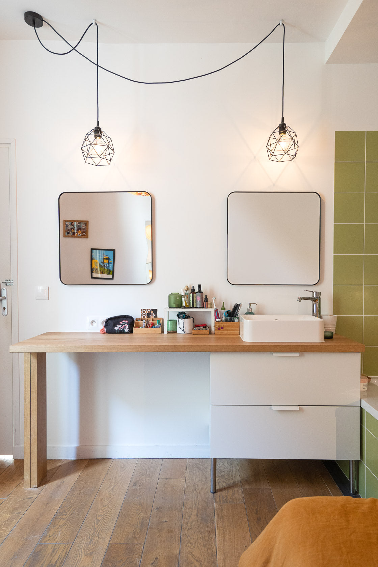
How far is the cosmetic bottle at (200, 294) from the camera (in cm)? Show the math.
Edges: (199, 284), (199, 308)
Real span ≈ 15.5 cm
Span in pixels = 308 - 284 = 24 px
Focal length ≈ 360 px
Depth = focal length × real span / span in pixels = 360 × 15.5 / 24 = 232.5 cm
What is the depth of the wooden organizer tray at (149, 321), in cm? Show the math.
Edges: (133, 325), (163, 325)
Real span ≈ 19.3 cm
Span in pixels = 163 - 133 = 30 px
Depth = focal length × real span / span in pixels = 360 × 19.3 / 30 = 231.6 cm
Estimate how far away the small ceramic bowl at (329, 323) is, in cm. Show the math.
Edges: (334, 314), (334, 333)
Real span ≈ 11.4 cm
Span in pixels = 333 - 314 = 19 px
Depth = focal length × real span / span in pixels = 360 × 11.4 / 19 = 216.0 cm
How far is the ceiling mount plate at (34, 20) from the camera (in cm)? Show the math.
Edges: (24, 19), (43, 19)
Real span ≈ 11.3 cm
Span in pixels = 43 - 24 = 19 px
Depth = focal length × real span / span in pixels = 360 × 11.3 / 19 = 214.1 cm
